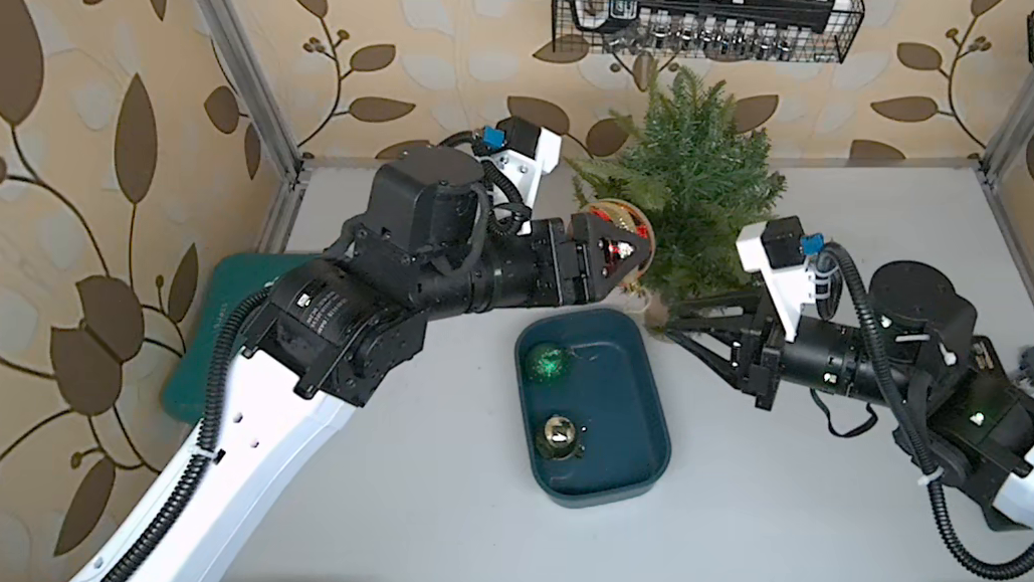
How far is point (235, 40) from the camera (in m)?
1.069
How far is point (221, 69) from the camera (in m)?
1.086
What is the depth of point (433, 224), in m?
0.467
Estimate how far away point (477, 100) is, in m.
1.175
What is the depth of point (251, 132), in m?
1.177
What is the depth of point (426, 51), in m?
1.107
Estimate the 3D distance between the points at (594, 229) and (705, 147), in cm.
24.4
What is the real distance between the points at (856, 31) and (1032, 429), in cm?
51.6
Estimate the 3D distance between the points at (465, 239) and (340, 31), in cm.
73.5
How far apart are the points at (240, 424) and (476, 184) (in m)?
0.193
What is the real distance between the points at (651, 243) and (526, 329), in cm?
38.5
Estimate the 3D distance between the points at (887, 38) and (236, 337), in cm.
97.4
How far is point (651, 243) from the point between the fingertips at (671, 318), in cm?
7.4
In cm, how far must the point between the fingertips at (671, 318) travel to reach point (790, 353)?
11.0
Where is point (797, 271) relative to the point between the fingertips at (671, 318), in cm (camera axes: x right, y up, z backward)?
8.6, 4.5, 9.0
